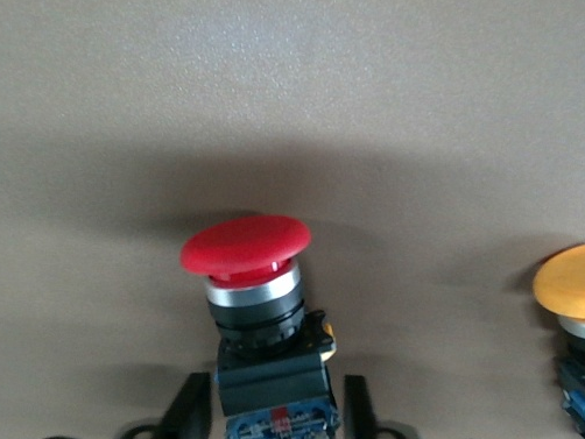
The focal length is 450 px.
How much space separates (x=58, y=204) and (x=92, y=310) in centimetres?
3.8

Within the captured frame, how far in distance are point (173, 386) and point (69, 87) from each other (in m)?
0.11

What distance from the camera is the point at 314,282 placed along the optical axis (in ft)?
0.52

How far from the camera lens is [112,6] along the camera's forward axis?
0.457 feet

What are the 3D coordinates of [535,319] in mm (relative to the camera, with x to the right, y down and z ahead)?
(90, 37, 162)

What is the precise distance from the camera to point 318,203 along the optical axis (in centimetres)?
15.3

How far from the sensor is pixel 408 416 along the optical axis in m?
0.17

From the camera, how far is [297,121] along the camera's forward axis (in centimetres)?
14.7

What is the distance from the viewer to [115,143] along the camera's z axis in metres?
0.15

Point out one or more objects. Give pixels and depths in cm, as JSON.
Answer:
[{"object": "button", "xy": [248, 247], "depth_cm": 12.8}]

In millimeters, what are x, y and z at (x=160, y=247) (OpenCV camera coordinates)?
(-45, 10, 155)

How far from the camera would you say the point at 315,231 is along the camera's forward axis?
154 millimetres

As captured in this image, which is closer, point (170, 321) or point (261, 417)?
point (261, 417)

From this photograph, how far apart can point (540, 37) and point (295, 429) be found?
0.15 m

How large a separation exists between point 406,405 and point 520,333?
0.167 ft

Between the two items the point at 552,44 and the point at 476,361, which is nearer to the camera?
the point at 552,44

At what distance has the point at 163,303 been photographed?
0.522ft
